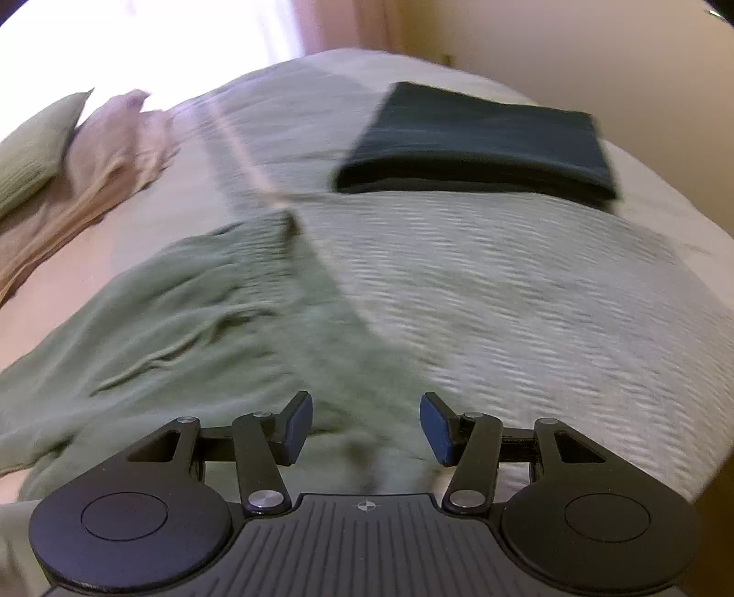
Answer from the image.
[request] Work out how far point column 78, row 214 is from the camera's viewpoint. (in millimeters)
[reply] Approximately 507mm.
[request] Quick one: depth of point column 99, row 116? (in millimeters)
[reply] Its depth is about 546mm.
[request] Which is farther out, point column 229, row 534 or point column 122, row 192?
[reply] I think point column 122, row 192.
